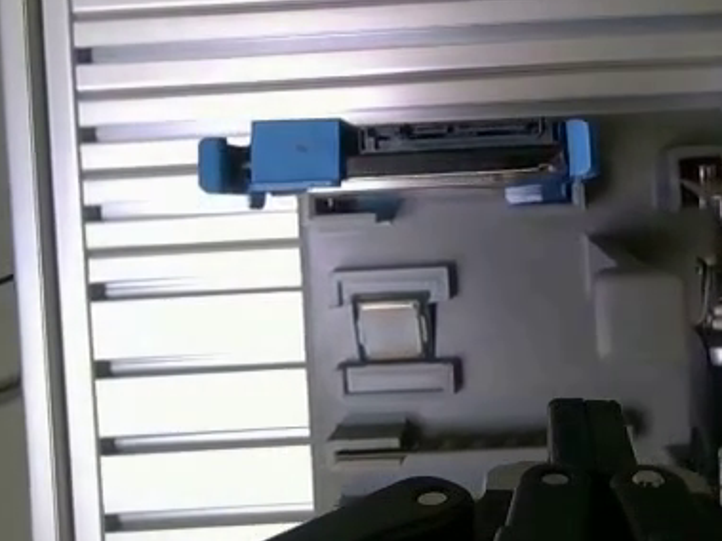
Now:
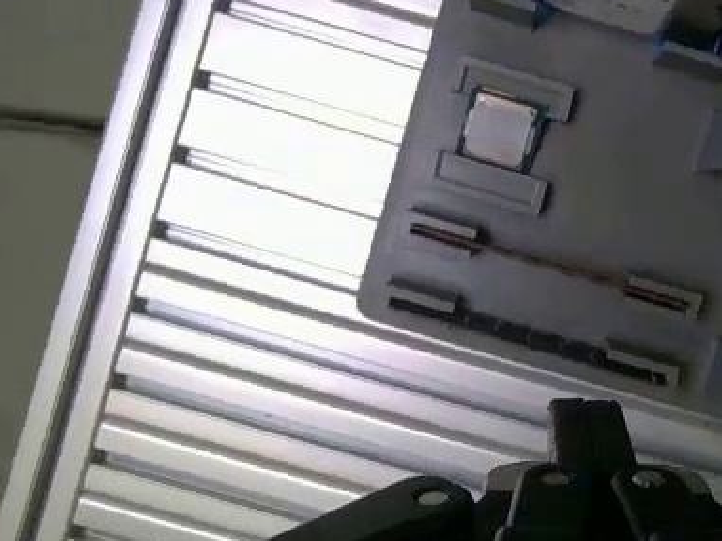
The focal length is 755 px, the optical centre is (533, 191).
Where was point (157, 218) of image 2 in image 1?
[105, 510]
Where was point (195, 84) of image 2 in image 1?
[97, 375]
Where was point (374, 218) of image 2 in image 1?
[306, 442]
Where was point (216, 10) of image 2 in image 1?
[92, 299]
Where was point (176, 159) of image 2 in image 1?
[103, 451]
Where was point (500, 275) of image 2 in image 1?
[440, 460]
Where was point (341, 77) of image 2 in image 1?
[230, 321]
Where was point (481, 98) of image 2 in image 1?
[362, 307]
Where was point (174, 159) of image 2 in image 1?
[101, 451]
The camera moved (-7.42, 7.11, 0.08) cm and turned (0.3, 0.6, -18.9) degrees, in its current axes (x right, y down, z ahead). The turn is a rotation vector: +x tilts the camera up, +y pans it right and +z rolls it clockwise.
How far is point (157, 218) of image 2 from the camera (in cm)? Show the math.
Match in image 1: (105, 510)
Lens distortion: small
Corrected for the turn = (105, 510) rotated by (-0.3, -0.6, 18.9) degrees = (12, 358)
Parallax in x = 12 − 157 = -145 px
Pixels from centre = 12 − 533 = -521 px
Depth = (focal length × move right − pixels from centre × move ahead) / parallax = (755 × (-7.42) − (-521) × 0.08) / (-145) = (-5602.1 − (-41.68)) / (-145) = -5560.42 / (-145) = 38.3 cm
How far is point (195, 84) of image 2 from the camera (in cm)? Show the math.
Match in image 1: (97, 375)
Lens distortion: small
Corrected for the turn = (97, 375) rotated by (-0.3, -0.6, 18.9) degrees = (49, 227)
Parallax in x = 49 − 195 = -146 px
Pixels from centre = 49 − 533 = -484 px
Depth = (focal length × move right − pixels from centre × move ahead) / parallax = (755 × (-7.42) − (-484) × 0.08) / (-146) = (-5602.1 − (-38.72)) / (-146) = -5563.38 / (-146) = 38.1 cm
